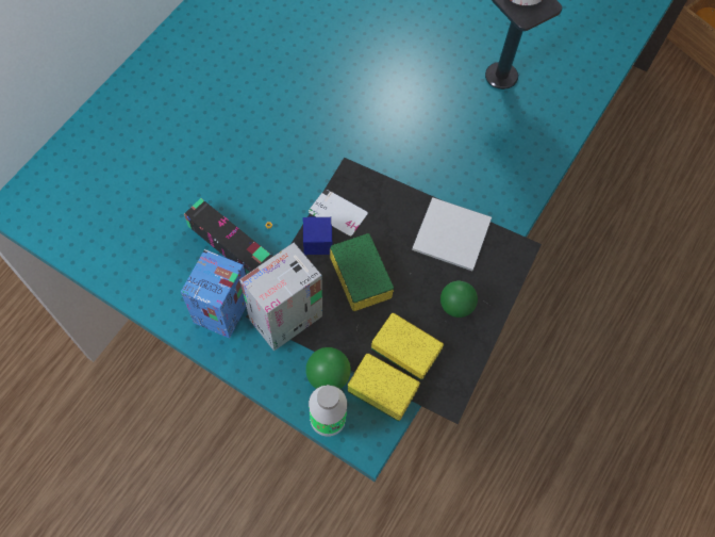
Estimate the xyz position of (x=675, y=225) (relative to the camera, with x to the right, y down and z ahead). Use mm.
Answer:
(873, -119, 2197)

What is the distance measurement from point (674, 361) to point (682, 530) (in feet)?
1.353

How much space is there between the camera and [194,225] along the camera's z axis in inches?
49.40

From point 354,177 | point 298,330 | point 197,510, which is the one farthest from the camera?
point 197,510

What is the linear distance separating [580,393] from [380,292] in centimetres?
97.4

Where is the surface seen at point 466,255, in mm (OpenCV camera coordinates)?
(176, -22, 1275)

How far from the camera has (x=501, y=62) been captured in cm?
139.8

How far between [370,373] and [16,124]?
714mm

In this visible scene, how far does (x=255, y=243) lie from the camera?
1.228 m

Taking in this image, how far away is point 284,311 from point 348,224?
25.7 centimetres

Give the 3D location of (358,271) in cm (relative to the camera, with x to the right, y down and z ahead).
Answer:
(0.0, 0.4, 121.9)

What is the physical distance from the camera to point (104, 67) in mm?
1393

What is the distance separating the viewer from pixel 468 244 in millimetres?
1283

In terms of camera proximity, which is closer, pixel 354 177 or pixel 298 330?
pixel 298 330

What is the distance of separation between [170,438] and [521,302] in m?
0.970

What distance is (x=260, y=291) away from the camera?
1.073 metres

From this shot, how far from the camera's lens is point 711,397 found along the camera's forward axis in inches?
78.26

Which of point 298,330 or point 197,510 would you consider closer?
point 298,330

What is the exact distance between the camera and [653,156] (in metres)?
2.294

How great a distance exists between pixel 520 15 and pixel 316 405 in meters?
0.697

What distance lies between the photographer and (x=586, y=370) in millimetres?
2007

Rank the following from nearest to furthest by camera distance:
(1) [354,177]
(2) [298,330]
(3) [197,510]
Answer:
(2) [298,330] < (1) [354,177] < (3) [197,510]
